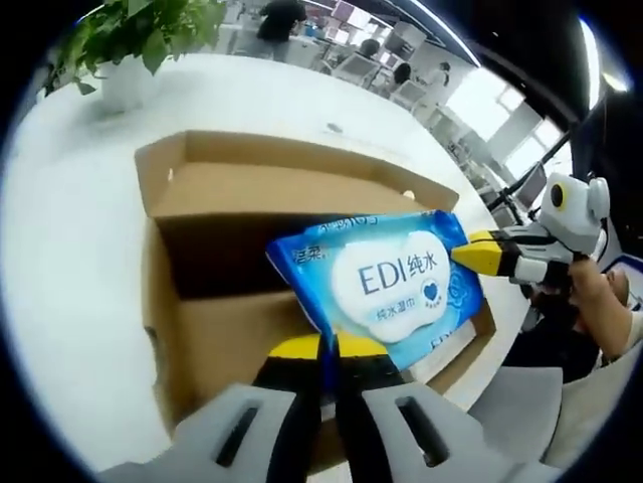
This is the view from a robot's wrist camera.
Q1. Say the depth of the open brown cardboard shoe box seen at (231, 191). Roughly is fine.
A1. The open brown cardboard shoe box seen at (231, 191) lies at roughly 145 mm from the camera.

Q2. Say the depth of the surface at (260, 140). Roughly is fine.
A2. The surface at (260, 140) lies at roughly 231 mm from the camera.

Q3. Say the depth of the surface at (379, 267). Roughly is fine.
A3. The surface at (379, 267) lies at roughly 140 mm from the camera.

